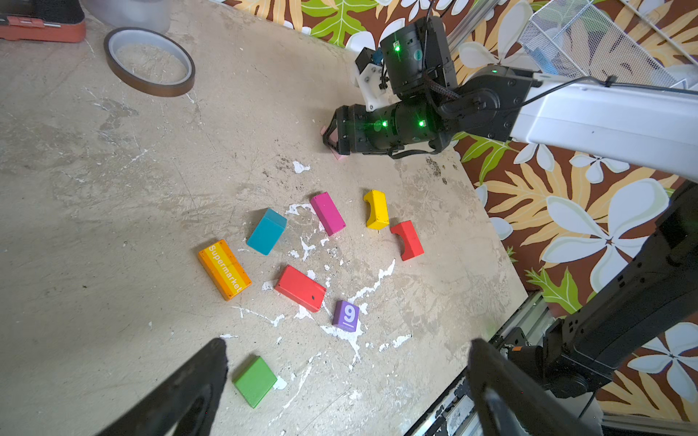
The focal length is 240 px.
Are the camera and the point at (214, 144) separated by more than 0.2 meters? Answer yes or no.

yes

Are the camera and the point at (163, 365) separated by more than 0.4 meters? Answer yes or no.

no

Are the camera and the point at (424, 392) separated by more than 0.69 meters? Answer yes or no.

no

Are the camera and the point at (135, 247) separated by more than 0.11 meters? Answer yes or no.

yes

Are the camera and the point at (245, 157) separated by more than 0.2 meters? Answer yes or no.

yes

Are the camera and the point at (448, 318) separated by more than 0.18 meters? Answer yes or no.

yes

